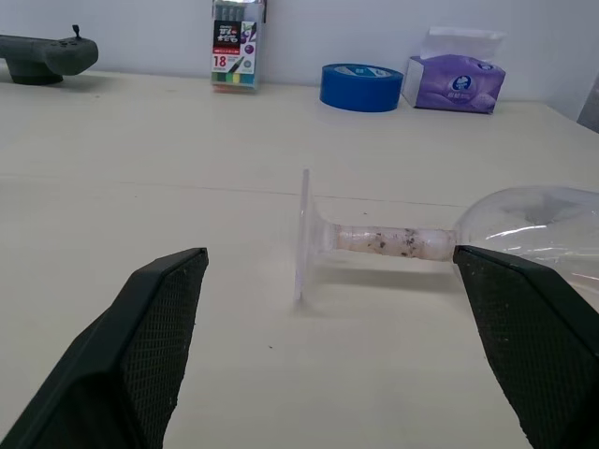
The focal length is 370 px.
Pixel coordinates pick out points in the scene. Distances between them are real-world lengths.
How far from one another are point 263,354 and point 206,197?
14.9 centimetres

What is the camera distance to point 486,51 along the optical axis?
0.53 meters

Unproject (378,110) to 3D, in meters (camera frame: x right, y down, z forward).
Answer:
(0.115, -0.157, 0.510)

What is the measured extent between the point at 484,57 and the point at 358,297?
504 mm

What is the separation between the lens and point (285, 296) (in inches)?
7.61

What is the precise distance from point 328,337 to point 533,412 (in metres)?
0.11

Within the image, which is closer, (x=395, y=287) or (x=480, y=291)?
(x=480, y=291)

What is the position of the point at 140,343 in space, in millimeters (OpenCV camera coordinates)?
(-27, 21, 63)

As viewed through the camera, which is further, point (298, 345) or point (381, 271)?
point (381, 271)

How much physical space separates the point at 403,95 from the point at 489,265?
54.6 cm

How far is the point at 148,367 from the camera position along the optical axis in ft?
0.21

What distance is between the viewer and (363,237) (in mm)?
187

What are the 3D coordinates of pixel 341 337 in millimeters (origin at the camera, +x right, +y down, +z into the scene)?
(21, 53, 172)

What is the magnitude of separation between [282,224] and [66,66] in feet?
1.37

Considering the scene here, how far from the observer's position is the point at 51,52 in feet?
1.52

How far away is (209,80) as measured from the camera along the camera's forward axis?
59.9 cm

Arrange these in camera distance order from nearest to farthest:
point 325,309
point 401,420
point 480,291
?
1. point 480,291
2. point 401,420
3. point 325,309

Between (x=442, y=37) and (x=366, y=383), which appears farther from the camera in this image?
(x=442, y=37)

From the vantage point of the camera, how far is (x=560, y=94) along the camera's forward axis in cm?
59.8

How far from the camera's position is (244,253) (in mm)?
220

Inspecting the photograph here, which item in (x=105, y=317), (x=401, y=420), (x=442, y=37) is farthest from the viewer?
(x=442, y=37)

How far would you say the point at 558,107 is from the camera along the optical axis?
0.61 metres
